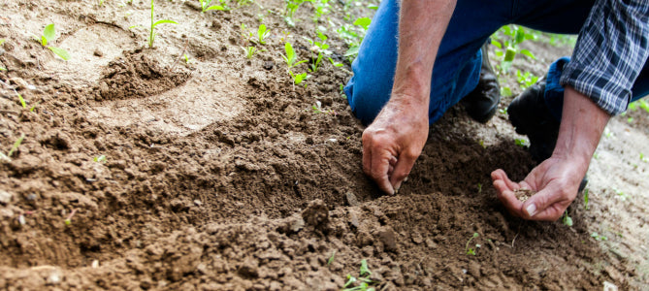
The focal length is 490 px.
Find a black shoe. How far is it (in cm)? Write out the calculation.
Location: (536, 123)
Edge pixels: (522, 93), (578, 191)
Apparent span = √((578 - 522)² + (191 - 93)²) = 113 px
Real span ≈ 18.0 cm
Distance = focal length · real span / apparent span = 490 · 18.0 / 113 = 78.1 cm
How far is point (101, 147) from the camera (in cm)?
51.3
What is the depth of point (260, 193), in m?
0.543
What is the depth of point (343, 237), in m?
0.510
